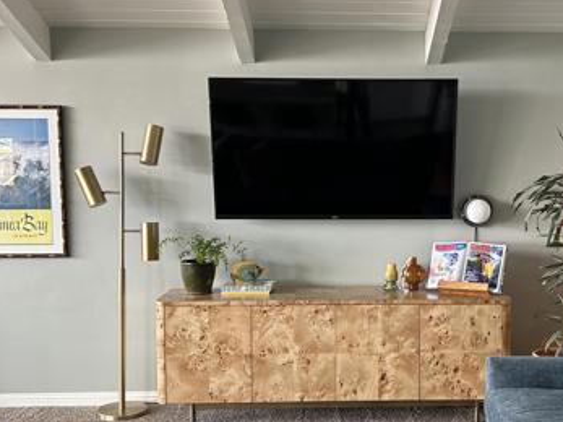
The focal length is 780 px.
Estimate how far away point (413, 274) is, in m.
4.647
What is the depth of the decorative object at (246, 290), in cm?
460.8
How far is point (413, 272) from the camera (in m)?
4.647
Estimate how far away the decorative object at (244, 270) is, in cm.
461.2
